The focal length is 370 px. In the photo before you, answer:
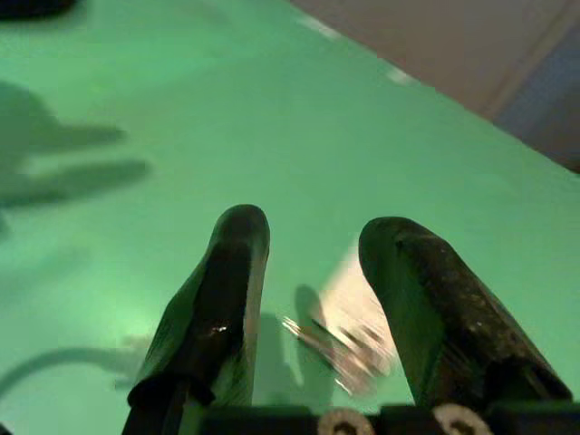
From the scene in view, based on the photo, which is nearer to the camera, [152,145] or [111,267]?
[111,267]

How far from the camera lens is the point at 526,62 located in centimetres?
82.6

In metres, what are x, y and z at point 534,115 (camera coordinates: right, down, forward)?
(0.581, -0.231, 0.871)

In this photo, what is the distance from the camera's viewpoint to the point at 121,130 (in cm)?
23.8

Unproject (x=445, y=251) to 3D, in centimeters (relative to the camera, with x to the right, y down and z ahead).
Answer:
(3.1, 0.8, 7.2)

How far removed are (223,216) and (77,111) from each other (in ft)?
0.649

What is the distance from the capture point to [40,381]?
0.476 ft

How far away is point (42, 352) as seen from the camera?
15.1 centimetres

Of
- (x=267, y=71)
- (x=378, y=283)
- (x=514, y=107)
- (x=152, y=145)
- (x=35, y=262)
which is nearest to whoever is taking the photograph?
(x=378, y=283)

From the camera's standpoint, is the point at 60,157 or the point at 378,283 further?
the point at 60,157

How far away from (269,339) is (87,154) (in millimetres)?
153

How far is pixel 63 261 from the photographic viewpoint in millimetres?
177

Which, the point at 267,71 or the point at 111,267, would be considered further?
the point at 267,71

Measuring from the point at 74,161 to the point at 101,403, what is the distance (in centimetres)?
13.6

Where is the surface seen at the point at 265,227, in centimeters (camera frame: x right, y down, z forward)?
(-0.7, 0.4, 10.0)

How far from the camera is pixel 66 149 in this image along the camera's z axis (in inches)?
8.56

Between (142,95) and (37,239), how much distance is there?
0.426 ft

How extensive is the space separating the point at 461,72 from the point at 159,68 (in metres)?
0.792

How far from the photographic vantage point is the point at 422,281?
0.068m

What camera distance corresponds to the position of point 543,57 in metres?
0.816

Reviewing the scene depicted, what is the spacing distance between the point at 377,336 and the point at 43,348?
0.514 feet

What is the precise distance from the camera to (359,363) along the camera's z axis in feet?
0.613

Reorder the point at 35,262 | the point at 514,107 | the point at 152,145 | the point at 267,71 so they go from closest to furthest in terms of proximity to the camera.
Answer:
the point at 35,262 < the point at 152,145 < the point at 267,71 < the point at 514,107
